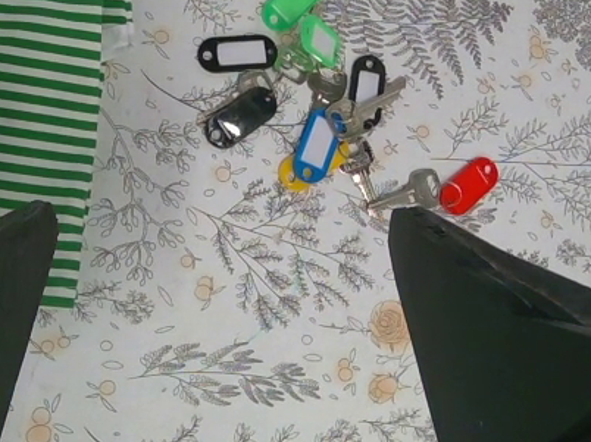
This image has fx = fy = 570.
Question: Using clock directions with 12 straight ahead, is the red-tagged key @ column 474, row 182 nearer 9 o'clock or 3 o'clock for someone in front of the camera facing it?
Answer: 9 o'clock

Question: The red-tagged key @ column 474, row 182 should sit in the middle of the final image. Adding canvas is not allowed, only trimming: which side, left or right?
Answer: left

